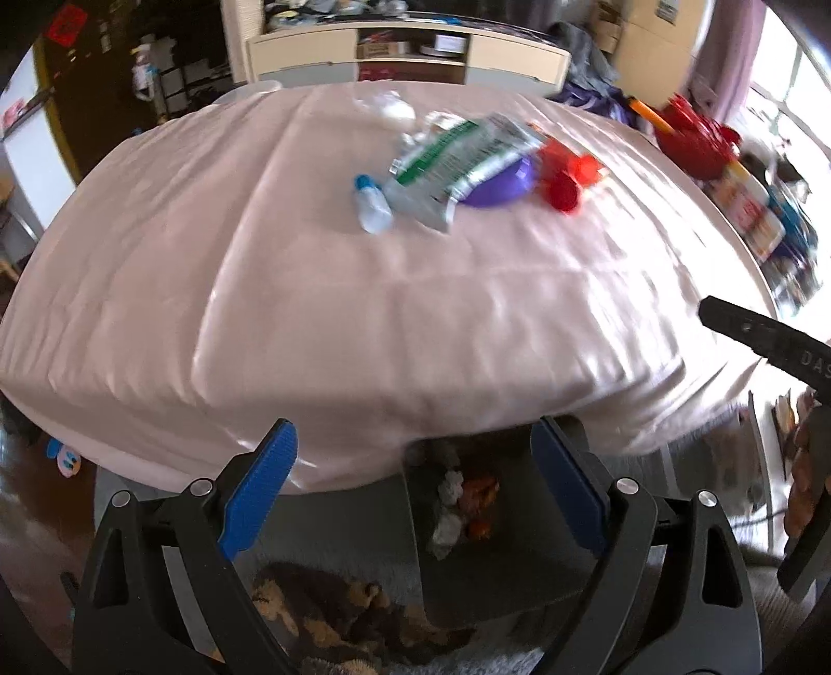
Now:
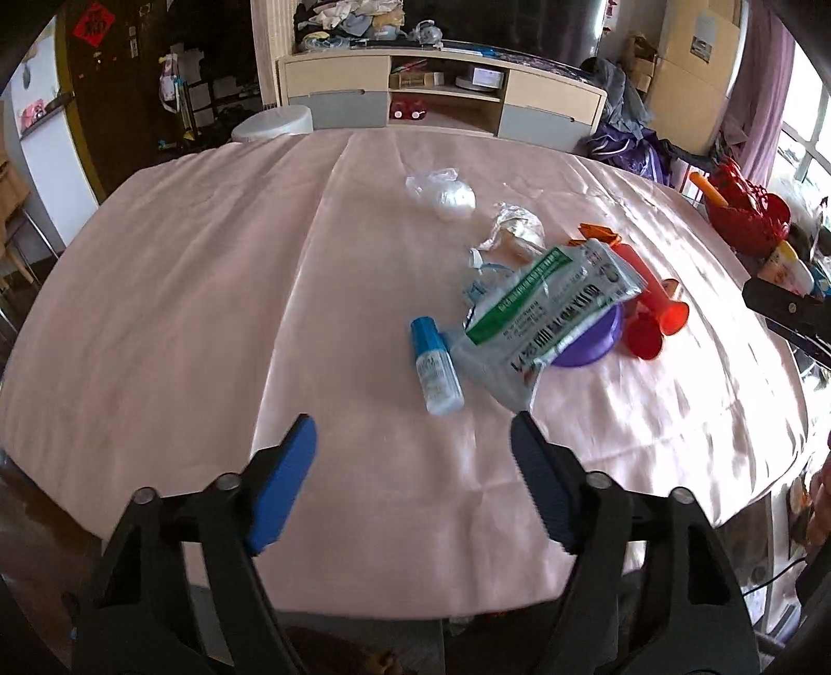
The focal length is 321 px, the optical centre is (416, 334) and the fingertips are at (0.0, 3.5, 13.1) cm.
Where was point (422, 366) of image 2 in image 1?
[357, 198]
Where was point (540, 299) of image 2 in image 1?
[454, 152]
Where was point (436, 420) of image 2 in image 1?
[371, 236]
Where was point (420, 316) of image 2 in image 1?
[360, 175]
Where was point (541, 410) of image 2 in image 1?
[463, 231]
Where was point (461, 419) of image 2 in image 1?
[393, 236]
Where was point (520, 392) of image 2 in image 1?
[437, 209]
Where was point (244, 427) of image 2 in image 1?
[218, 256]
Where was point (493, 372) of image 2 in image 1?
[417, 202]
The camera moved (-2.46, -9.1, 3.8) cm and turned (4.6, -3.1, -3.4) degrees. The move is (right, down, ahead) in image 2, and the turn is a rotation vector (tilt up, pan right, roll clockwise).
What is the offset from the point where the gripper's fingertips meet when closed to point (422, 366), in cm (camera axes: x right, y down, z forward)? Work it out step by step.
Same point in image 1: (357, 198)
Lens distortion: too large to triangulate
Depth by eye ≈ 16.6 cm
Right of the camera = (x - centre x) × depth / focal length = (422 - 416) × 16.6 / 321 = 0.3 cm
Down from the camera = (y - centre y) × depth / focal length = (366 - 334) × 16.6 / 321 = 1.7 cm
Offset = (right, down, depth) - fingertips = (0.3, 1.7, 16.6) - (0.0, 3.5, 13.1) = (0.3, -1.8, 3.5) cm
Between the fingers? no
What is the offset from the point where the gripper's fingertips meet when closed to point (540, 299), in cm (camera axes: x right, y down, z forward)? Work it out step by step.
Same point in image 1: (454, 152)
Lens distortion: too large to triangulate
Depth by eye ≈ 16.9 cm
Right of the camera ≈ 6.9 cm
Down from the camera ≈ -2.0 cm
Offset = (right, down, depth) - fingertips = (6.9, -2.0, 16.9) - (0.0, 3.5, 13.1) = (6.9, -5.5, 3.8) cm
Between the fingers? no
